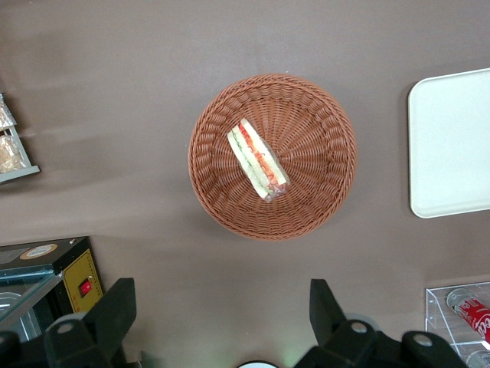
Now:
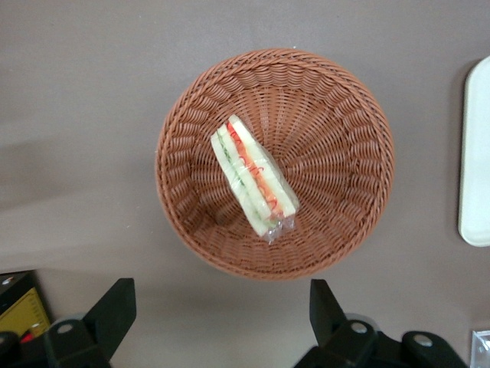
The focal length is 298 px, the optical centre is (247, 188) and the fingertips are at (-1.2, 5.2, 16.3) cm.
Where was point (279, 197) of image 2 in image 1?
[275, 172]
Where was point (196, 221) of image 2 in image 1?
[215, 196]
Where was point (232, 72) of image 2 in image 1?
[243, 89]
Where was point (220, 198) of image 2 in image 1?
[233, 179]
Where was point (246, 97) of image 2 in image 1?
[253, 106]
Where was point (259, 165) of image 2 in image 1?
[261, 151]
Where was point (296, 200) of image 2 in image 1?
[287, 176]
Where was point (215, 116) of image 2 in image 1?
[230, 119]
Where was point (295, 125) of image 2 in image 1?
[287, 126]
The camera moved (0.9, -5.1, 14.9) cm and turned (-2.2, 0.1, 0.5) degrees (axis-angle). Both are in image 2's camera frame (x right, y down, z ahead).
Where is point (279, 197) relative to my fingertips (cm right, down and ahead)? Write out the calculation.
Match in image 1: (275, 172)
Lens distortion: small
Corrected for the turn = (275, 172) rotated by (2.2, -0.1, -0.5) degrees = (274, 160)
Parallax in y = 160 - 197 = -37 px
Pixels from centre = 160 - 188 = -28 px
Depth = (focal length * move down - pixels from centre * move ahead) / parallax = (298 * (-5.1) - (-28) * 14.9) / (-37) = (-1519.8 - (-417.2)) / (-37) = -1102.6 / (-37) = 29.8 cm
Right of the camera = (x - centre x) * depth / focal length = (279 - 247) * 29.8 / 298 = 3.2 cm
Down from the camera = (y - centre y) * depth / focal length = (197 - 188) * 29.8 / 298 = 0.9 cm
Offset = (right, down, depth) - fingertips = (3.2, 0.9, 29.8) - (-1.2, 5.2, 16.3) = (4.4, -4.3, 13.5) cm
Between the fingers? no
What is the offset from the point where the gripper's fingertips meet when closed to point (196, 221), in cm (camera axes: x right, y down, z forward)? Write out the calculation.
Match in image 1: (215, 196)
Lens distortion: small
Corrected for the turn = (215, 196) rotated by (2.2, -0.1, -0.5) degrees = (215, 185)
Parallax in y = 185 - 221 = -36 px
Pixels from centre = 185 - 188 = -3 px
Depth = (focal length * move down - pixels from centre * move ahead) / parallax = (298 * (-5.1) - (-3) * 14.9) / (-36) = (-1519.8 - (-44.7)) / (-36) = -1475.1 / (-36) = 41.0 cm
Right of the camera ~ -7.0 cm
Down from the camera ~ 4.7 cm
Offset = (right, down, depth) - fingertips = (-7.0, 4.7, 41.0) - (-1.2, 5.2, 16.3) = (-5.8, -0.5, 24.7) cm
Between the fingers? no
